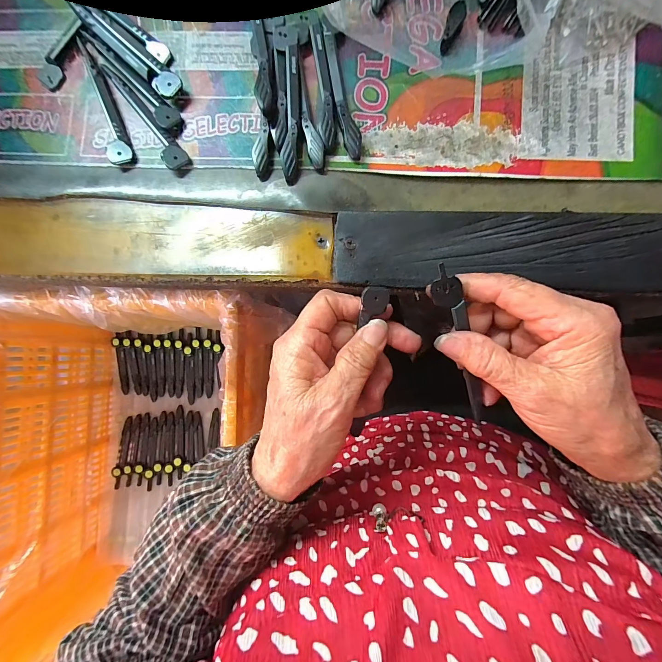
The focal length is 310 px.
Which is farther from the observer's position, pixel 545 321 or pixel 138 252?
pixel 138 252

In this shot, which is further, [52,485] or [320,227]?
[52,485]

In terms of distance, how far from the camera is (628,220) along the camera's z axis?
20.3 centimetres

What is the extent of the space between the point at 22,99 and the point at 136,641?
15.73 inches

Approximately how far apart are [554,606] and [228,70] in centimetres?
37.7

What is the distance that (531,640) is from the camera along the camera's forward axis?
14.0cm

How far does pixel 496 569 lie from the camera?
0.161m

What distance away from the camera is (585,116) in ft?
0.717

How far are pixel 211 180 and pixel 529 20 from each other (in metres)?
0.228

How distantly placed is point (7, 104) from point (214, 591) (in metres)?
0.385

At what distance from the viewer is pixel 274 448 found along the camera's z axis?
0.548ft

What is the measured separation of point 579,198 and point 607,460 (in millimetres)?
166

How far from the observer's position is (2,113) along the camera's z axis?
0.238m

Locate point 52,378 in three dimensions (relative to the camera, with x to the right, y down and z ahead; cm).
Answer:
(-44.1, 7.6, 48.1)

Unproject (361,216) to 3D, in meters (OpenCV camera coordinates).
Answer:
(0.020, -0.076, 0.209)

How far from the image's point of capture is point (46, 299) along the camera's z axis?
14.86 inches

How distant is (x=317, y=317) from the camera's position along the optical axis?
0.187 meters

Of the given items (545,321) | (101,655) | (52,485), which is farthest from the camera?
(52,485)

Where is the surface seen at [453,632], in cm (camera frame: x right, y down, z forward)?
(5.9, 14.6, 15.0)

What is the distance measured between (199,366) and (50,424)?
234mm

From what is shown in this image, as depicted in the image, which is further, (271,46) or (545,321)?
(271,46)

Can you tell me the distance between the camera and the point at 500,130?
0.720 ft

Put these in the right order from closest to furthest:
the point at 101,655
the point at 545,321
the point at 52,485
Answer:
the point at 545,321 < the point at 101,655 < the point at 52,485
